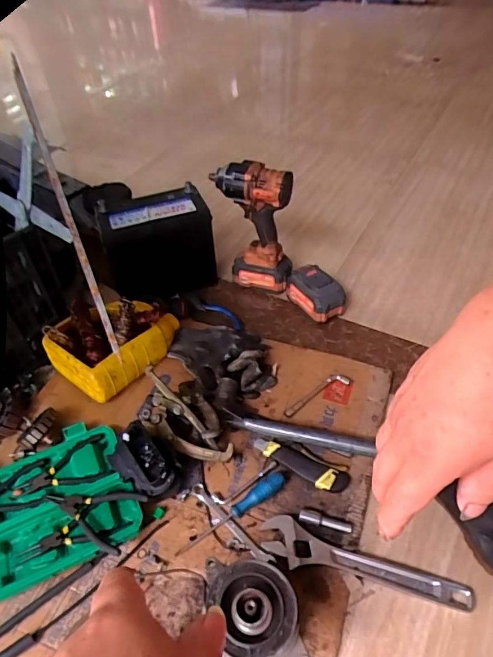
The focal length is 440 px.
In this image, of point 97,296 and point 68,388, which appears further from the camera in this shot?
point 68,388

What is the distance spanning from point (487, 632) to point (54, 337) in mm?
822

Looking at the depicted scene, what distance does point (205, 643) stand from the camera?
18.3 centimetres

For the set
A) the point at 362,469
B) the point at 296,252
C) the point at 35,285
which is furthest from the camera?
the point at 296,252

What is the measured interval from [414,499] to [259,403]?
1.837 feet

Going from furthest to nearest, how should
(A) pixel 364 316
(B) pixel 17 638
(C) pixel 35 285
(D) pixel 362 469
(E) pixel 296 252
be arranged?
(E) pixel 296 252 → (A) pixel 364 316 → (C) pixel 35 285 → (D) pixel 362 469 → (B) pixel 17 638

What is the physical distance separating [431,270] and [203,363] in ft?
2.127

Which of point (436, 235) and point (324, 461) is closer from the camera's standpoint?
point (324, 461)

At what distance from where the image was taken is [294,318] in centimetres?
100.4

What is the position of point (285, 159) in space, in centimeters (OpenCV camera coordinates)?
(13.9, -61.3, 164.3)

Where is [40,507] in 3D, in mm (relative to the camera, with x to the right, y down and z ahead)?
(-328, 285, 672)

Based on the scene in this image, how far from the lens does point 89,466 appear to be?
0.717 metres

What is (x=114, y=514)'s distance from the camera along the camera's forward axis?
0.677 meters

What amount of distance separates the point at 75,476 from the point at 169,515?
173mm

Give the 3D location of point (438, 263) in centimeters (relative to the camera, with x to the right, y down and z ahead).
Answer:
(49.0, -16.5, 115.6)

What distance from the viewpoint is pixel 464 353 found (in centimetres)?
25.3

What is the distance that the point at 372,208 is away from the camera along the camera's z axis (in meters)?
1.338

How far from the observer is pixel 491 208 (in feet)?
4.447

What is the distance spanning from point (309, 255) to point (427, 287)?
0.309 metres

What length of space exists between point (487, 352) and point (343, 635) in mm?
505

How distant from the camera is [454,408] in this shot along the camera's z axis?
0.247m

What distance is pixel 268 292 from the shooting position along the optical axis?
1.053m

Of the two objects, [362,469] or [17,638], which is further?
[362,469]
